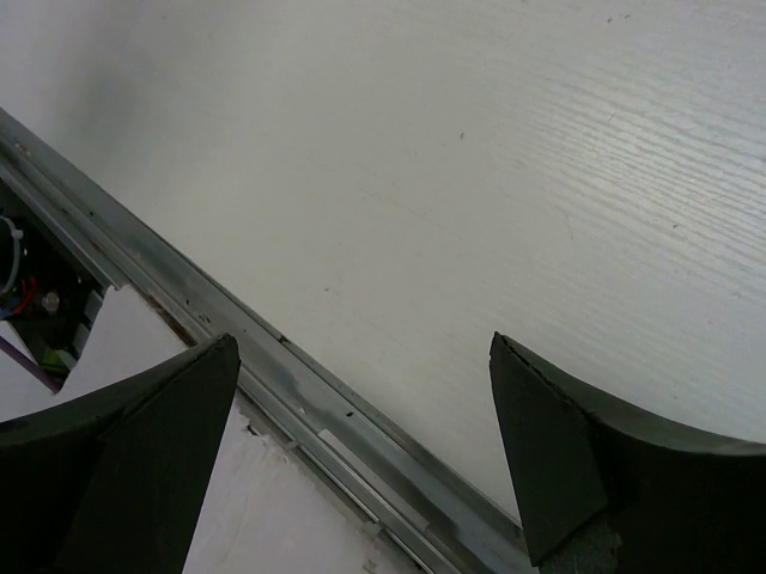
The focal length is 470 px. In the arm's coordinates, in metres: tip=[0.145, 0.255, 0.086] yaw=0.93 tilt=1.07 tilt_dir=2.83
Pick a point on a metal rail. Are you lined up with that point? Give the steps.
Metal rail: pixel (448, 526)
Spot straight below the gripper: (452, 343)
Error right in the picture ≈ -0.005 m
Error up in the picture ≈ -0.084 m
Picture right, in the arm's axes = (cos(yaw), sin(yaw)) = (cos(0.93), sin(0.93)) = (0.598, 0.802)
Picture up, in the arm's axes = (-sin(yaw), cos(yaw)) = (-0.802, 0.598)
Move = error right × picture right + error up × picture up = -0.005 × (0.598, 0.802) + (-0.084) × (-0.802, 0.598) = (0.064, -0.054) m
New position = tip + move = (0.145, 0.255) + (0.064, -0.054) = (0.209, 0.201) m
Length of the move = √(0.064² + (-0.054)²) = 0.084 m
Lined up (within 0.02 m)? 0.084 ≥ 0.02, so no
